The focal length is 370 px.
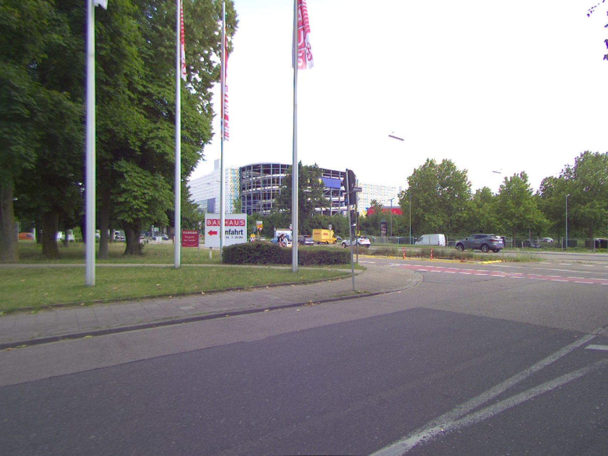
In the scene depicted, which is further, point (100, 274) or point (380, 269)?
point (380, 269)

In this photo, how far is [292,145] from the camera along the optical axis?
1289 cm

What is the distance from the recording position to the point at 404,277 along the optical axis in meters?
12.9

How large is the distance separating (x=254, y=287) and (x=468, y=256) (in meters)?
14.4

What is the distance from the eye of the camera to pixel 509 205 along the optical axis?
216 feet

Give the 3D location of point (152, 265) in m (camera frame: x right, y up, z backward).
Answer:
(-5.47, -1.31, -13.81)

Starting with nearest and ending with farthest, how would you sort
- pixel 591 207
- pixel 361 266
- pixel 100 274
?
pixel 100 274
pixel 361 266
pixel 591 207

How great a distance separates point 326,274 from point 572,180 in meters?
72.8

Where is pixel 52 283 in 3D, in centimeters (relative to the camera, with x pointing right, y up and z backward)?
(-640, -136, -989)

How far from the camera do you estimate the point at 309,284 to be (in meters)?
10.6

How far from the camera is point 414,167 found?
69656mm

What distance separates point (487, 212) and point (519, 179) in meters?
8.14

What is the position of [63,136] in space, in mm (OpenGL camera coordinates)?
(-8955, 3275, -14469)

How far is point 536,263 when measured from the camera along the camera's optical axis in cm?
1761

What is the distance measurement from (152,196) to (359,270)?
1083 centimetres

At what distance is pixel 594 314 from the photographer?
6520mm

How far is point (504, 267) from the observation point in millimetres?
15819

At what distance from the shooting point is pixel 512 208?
215 feet

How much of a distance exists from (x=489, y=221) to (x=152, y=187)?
6300cm

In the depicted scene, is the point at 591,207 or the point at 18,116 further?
the point at 591,207

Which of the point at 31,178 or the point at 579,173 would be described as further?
the point at 579,173

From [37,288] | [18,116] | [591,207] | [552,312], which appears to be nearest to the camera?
[552,312]

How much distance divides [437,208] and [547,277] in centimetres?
5648
